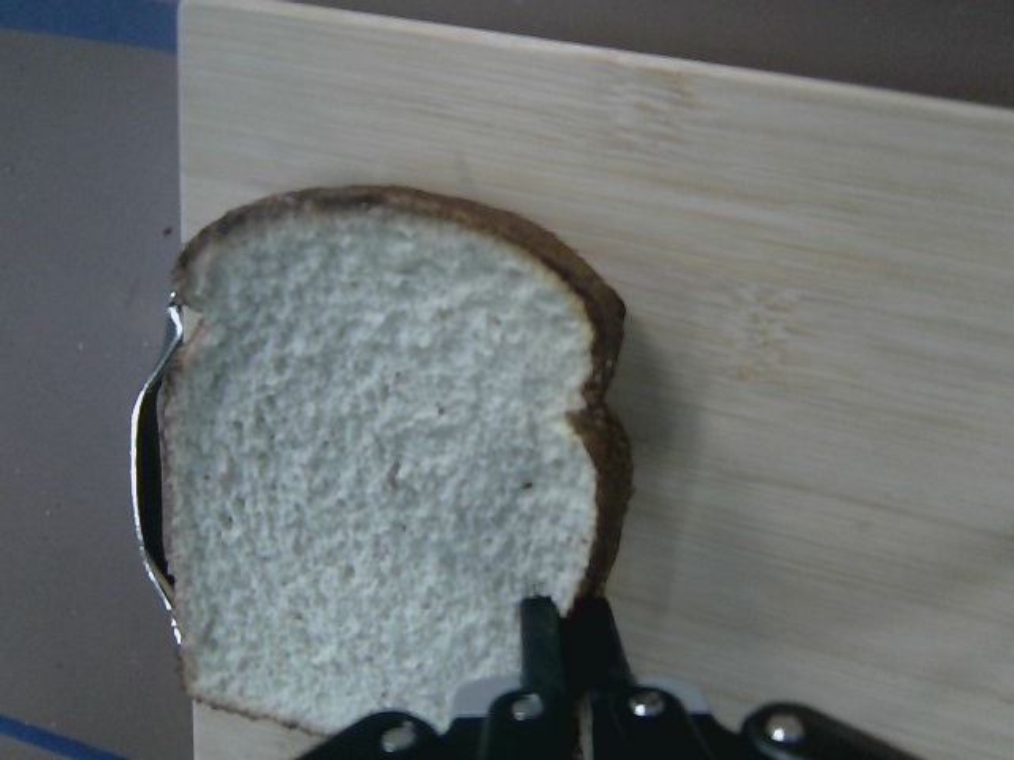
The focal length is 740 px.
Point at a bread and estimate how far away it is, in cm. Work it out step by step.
Position in the image: (396, 452)
Endpoints: (164, 467), (627, 447)
Apparent size = sqrt((627 - 164)^2 + (467 - 447)^2) = 463 px
Real size: about 10.0 cm
Distance = focal length * real size / apparent size = 740 * 10.0 / 463 = 16.0 cm
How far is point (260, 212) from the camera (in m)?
0.138
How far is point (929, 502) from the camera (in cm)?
14.2
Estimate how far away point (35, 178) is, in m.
0.183
